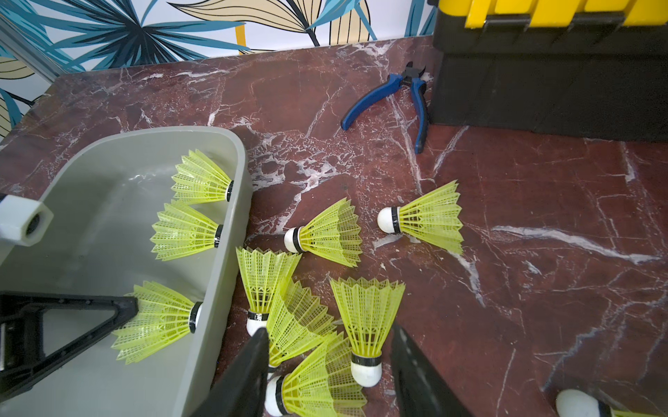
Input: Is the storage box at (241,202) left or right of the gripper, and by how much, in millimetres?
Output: 96 mm left
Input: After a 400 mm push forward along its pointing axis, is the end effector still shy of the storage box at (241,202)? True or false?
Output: false
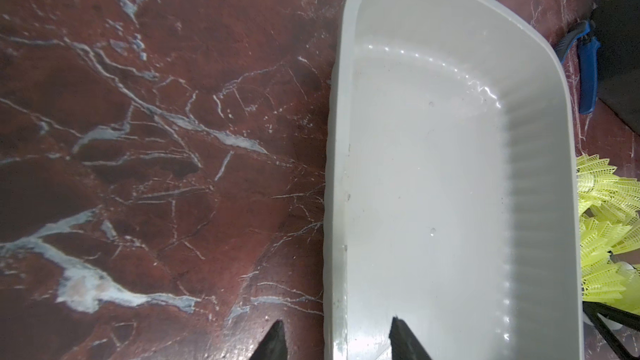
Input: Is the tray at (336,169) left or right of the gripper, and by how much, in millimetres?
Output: 1 mm left
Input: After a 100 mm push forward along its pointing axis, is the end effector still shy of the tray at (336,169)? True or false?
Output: false
